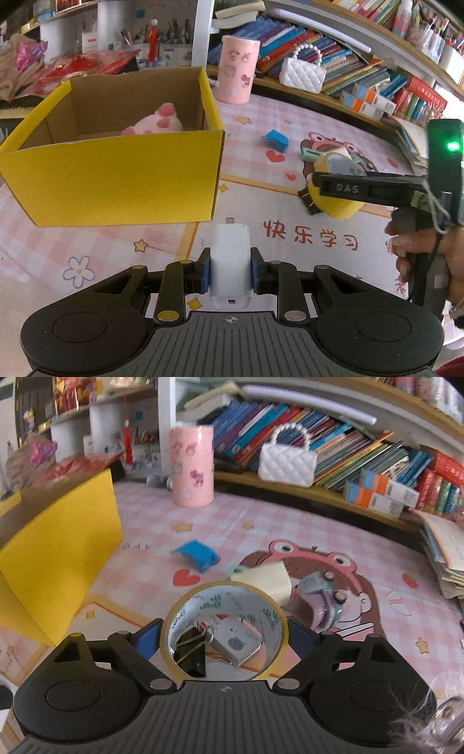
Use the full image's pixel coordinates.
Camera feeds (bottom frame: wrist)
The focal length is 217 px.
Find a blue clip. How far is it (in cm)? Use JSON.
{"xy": [197, 555], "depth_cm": 26.1}
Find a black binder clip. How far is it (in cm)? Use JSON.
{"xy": [191, 652], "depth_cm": 16.7}
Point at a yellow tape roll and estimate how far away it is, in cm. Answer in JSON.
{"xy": [226, 597], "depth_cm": 15.5}
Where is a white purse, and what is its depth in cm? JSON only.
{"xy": [287, 462], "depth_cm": 40.8}
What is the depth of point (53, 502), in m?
0.27
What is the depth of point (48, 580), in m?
0.16
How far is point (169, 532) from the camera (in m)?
0.34
